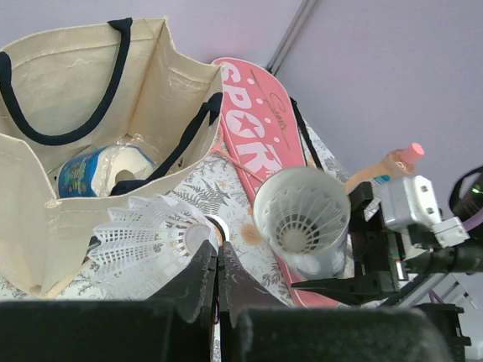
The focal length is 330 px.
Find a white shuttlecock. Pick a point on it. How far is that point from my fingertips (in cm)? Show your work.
Where the fingertips would meet: at (217, 247), depth ≈ 14.9 cm
White shuttlecock: at (301, 205), depth ≈ 24.7 cm
Ahead = object depth - fingertip depth = 24.7 - 14.9 = 9.8 cm
Right of the fingertips ≈ 6.2 cm
Down from the fingertips ≈ -1.9 cm
Total distance = √(ahead² + right² + down²) = √(9.8² + 6.2² + (-1.9)²) = 11.8 cm
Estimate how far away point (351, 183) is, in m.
0.740
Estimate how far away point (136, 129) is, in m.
0.601
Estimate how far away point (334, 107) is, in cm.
89.8
